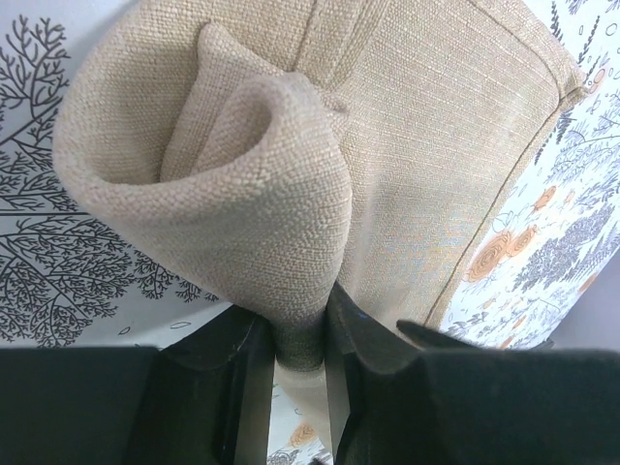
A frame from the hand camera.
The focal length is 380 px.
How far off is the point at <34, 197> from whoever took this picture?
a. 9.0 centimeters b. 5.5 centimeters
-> a. 9.0 centimeters
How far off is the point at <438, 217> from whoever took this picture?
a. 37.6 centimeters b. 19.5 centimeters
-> b. 19.5 centimeters
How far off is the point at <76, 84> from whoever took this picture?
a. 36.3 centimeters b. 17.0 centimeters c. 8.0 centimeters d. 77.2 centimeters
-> c. 8.0 centimeters
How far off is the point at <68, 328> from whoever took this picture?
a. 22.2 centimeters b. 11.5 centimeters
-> b. 11.5 centimeters
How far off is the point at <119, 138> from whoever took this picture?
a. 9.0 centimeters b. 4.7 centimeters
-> a. 9.0 centimeters
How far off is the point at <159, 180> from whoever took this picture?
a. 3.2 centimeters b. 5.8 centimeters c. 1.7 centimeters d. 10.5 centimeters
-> d. 10.5 centimeters
